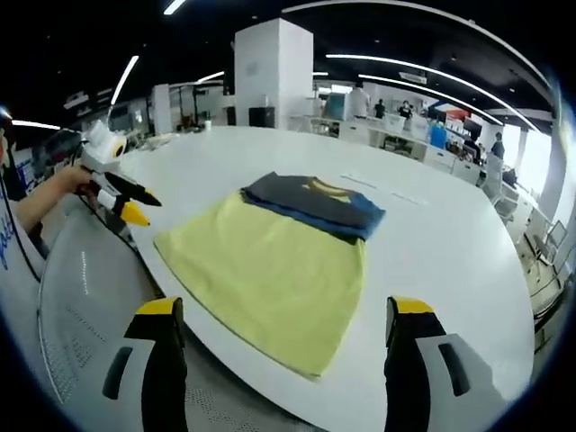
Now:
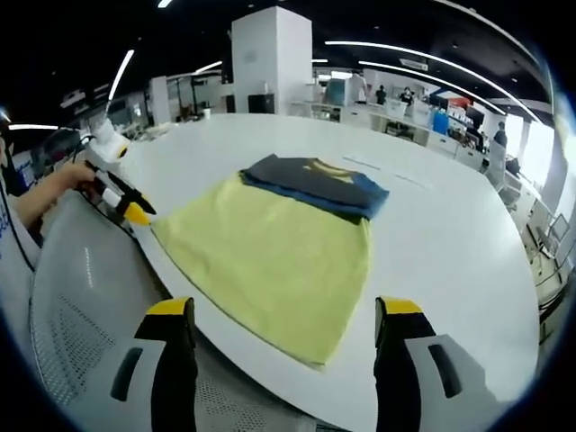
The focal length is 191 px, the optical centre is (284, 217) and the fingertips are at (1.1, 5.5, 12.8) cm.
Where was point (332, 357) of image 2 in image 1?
[328, 369]
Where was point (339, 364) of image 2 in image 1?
[335, 375]
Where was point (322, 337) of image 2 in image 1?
[318, 351]
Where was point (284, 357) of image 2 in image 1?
[283, 369]
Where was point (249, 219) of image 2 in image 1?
[249, 237]
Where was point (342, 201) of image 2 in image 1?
[339, 221]
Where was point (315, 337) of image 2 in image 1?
[311, 351]
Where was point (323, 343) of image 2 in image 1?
[319, 356]
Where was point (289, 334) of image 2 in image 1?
[287, 348]
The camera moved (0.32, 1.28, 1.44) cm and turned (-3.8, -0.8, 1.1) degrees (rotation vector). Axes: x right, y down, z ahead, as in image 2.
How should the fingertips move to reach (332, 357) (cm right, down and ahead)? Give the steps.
Same point in image 1: (328, 369)
Lens distortion: too large to triangulate
Depth ≈ 15.2 cm
Right of the camera ≈ 4.9 cm
Down from the camera ≈ 14.3 cm
From the fingertips = (right, down, depth) - fingertips = (4.9, 14.3, 15.2) - (1.1, 5.5, 12.8) = (3.8, 8.8, 2.4) cm
Between the fingers? no
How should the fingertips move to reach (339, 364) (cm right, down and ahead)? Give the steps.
Same point in image 1: (335, 375)
Lens distortion: too large to triangulate
Depth ≈ 14.5 cm
Right of the camera ≈ 5.6 cm
Down from the camera ≈ 14.9 cm
From the fingertips = (right, down, depth) - fingertips = (5.6, 14.9, 14.5) - (1.1, 5.5, 12.8) = (4.5, 9.4, 1.7) cm
Between the fingers? no
